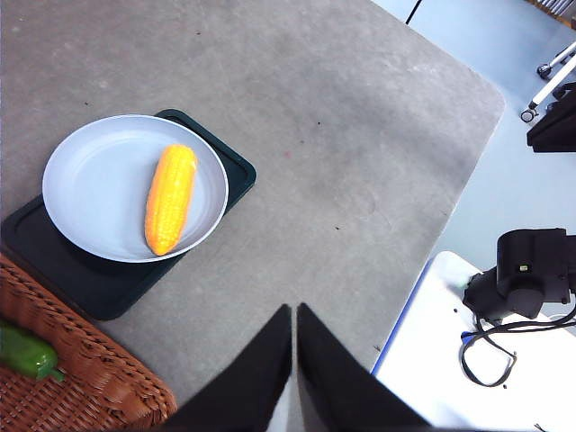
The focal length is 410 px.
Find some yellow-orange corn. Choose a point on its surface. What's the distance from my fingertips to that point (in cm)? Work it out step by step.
Where the fingertips would meet: at (297, 314), depth ≈ 12.3 cm
Yellow-orange corn: at (169, 200), depth ≈ 47.0 cm
Forward = object depth - fingertip depth = 47.0 - 12.3 = 34.7 cm
Right of the fingertips ≈ -14.5 cm
Down from the fingertips ≈ -4.8 cm
Total distance = √(forward² + right² + down²) = √(34.7² + (-14.5)² + (-4.8)²) = 37.9 cm
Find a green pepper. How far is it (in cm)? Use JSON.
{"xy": [26, 353], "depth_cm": 35.3}
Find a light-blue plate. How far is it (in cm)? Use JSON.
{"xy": [94, 167], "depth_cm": 50.5}
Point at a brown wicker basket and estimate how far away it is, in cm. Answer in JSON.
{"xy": [63, 378], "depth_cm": 38.0}
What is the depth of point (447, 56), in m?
0.86
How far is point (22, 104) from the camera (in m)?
0.53
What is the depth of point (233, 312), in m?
0.47
